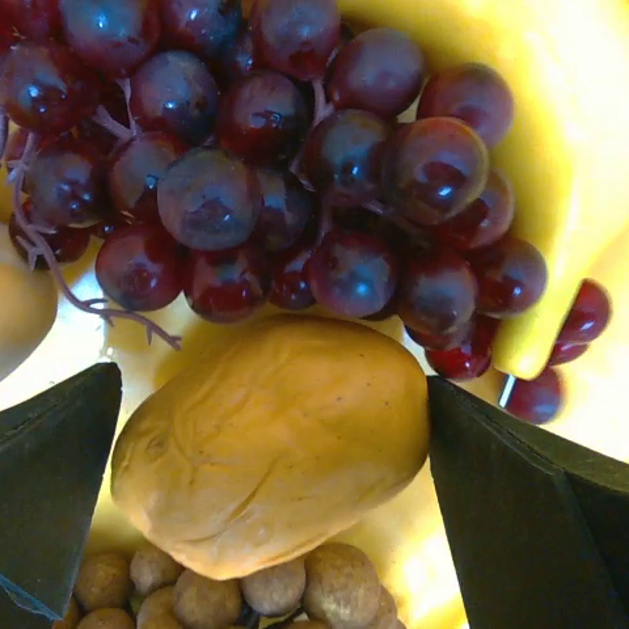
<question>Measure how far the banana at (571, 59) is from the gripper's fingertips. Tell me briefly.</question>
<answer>About 4.1 in.</answer>
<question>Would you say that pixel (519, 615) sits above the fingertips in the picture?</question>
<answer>No.</answer>
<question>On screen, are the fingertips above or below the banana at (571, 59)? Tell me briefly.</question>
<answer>In the camera image, the fingertips are below the banana at (571, 59).</answer>
